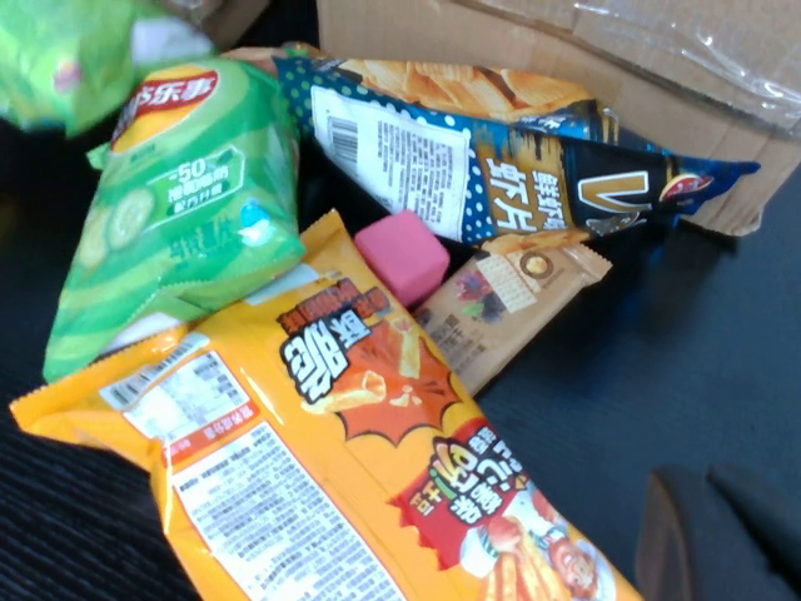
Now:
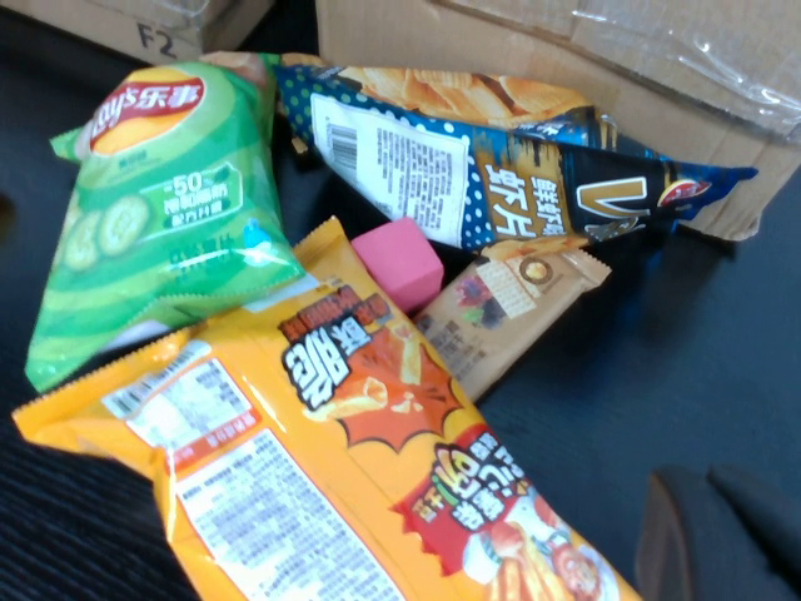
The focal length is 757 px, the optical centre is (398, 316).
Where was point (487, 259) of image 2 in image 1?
[487, 254]
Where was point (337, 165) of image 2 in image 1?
[337, 159]
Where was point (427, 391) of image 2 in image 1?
[426, 384]
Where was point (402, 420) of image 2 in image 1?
[400, 413]
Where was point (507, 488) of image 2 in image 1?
[505, 483]
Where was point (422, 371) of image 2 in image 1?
[421, 364]
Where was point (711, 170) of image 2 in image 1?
[713, 165]
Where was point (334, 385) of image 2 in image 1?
[333, 377]
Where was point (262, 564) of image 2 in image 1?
[258, 556]
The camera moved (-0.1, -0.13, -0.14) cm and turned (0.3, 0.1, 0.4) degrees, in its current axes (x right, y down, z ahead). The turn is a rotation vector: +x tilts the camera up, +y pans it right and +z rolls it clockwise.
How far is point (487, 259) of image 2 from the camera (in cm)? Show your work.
In image 1: (487, 254)
Lens distortion: small
Corrected for the turn = (487, 254) rotated by (-0.3, -0.1, -0.4) degrees = (485, 257)
Parallax in x = 485 - 487 = -2 px, too small to triangulate
Depth by eye ≈ 41.6 cm
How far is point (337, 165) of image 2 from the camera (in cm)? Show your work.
In image 1: (337, 159)
Lens distortion: small
Corrected for the turn = (337, 159) rotated by (-0.3, -0.1, -0.4) degrees = (335, 164)
Parallax in x = 335 - 337 = -2 px, too small to triangulate
Depth by eye ≈ 41.7 cm
